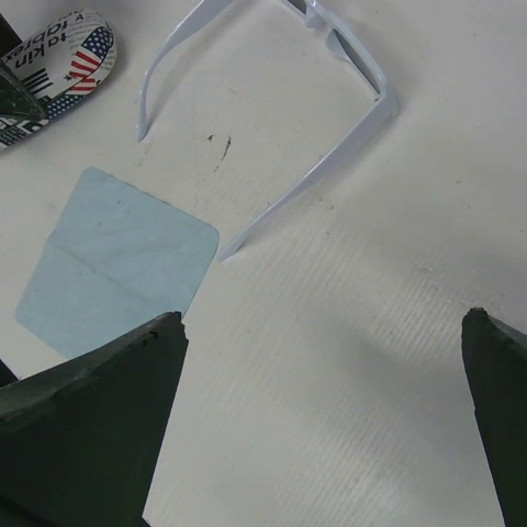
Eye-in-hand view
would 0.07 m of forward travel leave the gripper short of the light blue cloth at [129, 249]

yes

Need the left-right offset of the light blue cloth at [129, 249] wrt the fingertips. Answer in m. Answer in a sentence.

The arm's lateral step to align the jaws with the light blue cloth at [129, 249] is 0.135 m to the left.

